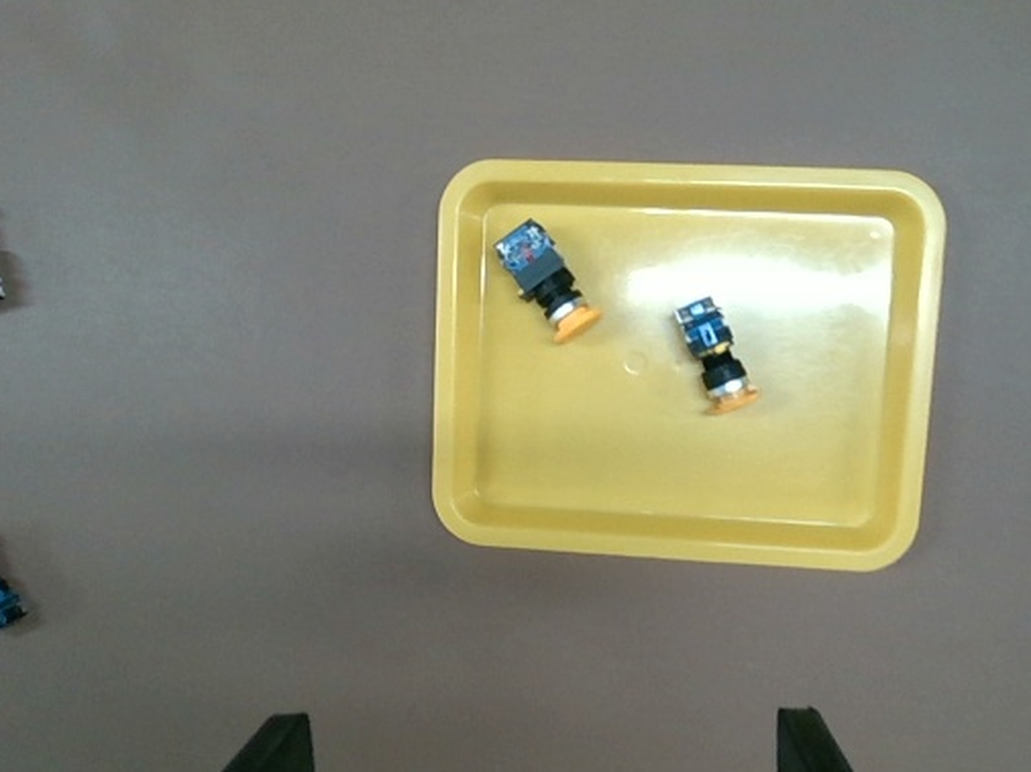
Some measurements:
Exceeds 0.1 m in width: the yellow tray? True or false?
true
